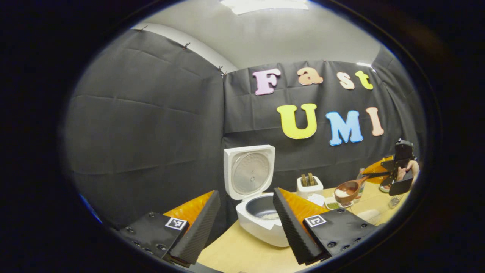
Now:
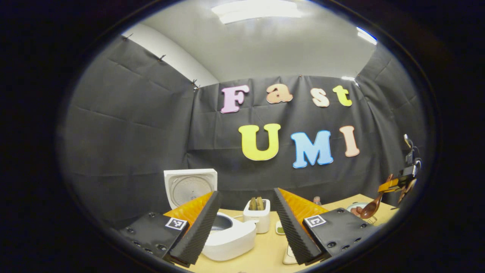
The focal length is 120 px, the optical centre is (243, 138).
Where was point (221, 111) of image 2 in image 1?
[255, 93]
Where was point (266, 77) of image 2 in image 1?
[294, 62]
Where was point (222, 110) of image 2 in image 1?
[257, 92]
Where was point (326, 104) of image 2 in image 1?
[352, 86]
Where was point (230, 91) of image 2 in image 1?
[262, 74]
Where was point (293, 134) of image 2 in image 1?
[327, 113]
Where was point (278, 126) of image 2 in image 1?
[314, 106]
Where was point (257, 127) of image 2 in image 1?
[294, 107]
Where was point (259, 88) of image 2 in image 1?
[289, 72]
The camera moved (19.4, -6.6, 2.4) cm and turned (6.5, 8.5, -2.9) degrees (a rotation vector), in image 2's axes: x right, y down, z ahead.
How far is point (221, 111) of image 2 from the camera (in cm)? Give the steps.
In image 1: (255, 93)
Lens distortion: too large to triangulate
Estimated depth: about 116.3 cm
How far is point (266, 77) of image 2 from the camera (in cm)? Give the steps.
In image 1: (294, 62)
Lens distortion: too large to triangulate
Estimated depth: about 112.5 cm
